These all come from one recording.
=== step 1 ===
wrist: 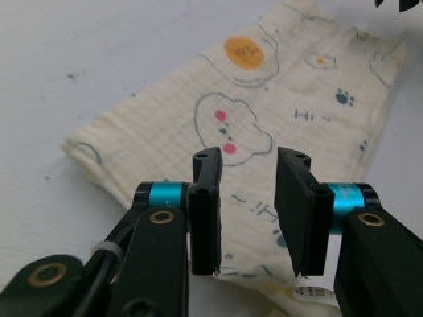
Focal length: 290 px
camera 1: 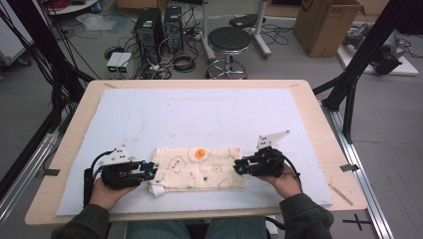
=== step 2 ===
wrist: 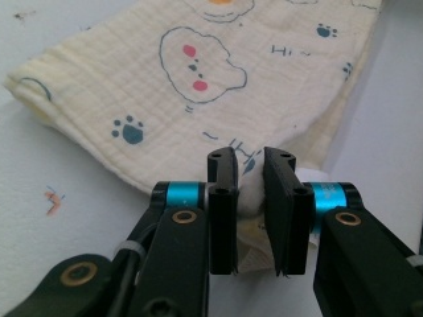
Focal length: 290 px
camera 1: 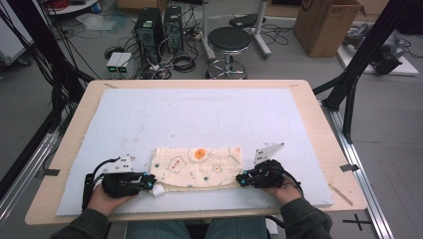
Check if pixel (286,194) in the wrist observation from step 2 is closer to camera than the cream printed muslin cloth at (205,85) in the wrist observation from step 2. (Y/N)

Y.

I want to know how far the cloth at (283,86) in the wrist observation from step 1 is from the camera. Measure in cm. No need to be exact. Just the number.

24

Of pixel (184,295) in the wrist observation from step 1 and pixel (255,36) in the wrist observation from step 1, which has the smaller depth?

pixel (184,295) in the wrist observation from step 1

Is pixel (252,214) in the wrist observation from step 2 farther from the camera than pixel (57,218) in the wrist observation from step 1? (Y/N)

N.

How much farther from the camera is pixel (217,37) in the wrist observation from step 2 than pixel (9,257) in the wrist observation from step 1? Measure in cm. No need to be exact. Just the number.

6

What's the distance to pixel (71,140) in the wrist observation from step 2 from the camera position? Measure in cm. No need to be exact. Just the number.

14

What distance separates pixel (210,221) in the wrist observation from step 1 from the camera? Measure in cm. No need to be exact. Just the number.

8

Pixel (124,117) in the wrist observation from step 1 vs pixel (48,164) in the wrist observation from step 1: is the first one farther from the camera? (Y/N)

Y.

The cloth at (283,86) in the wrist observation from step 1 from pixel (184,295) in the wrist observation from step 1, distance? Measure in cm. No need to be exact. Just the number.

21

